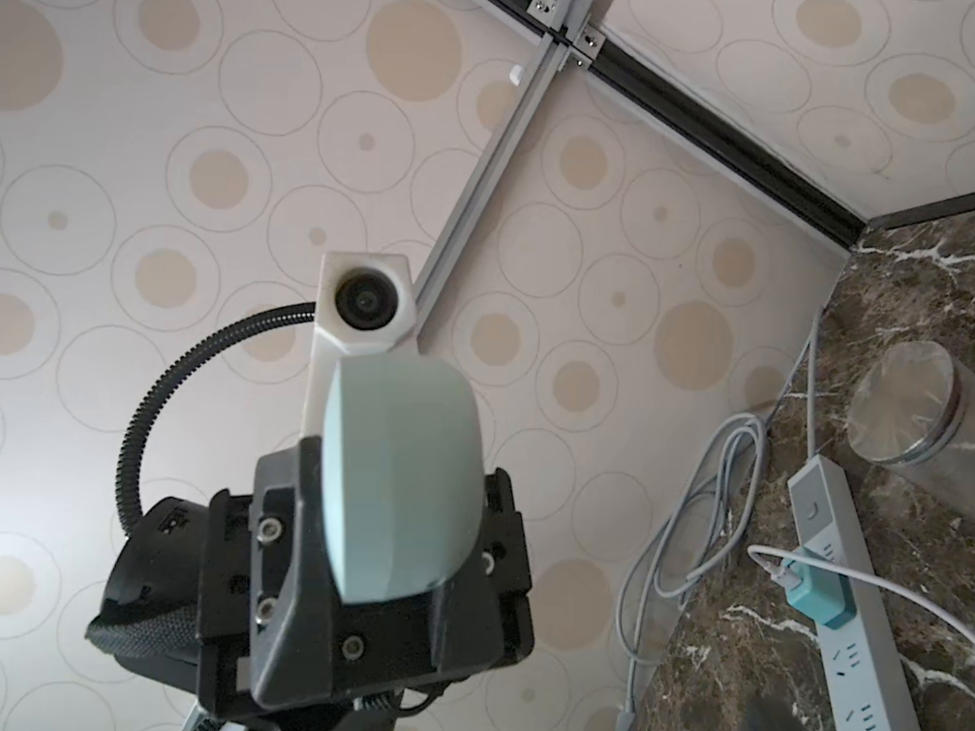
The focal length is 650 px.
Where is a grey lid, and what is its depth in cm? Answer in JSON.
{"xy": [906, 396], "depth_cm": 35.0}
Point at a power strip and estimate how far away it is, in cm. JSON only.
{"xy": [873, 715], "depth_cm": 42.5}
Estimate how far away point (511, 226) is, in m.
0.762
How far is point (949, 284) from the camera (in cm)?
59.3
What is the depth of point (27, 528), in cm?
66.7
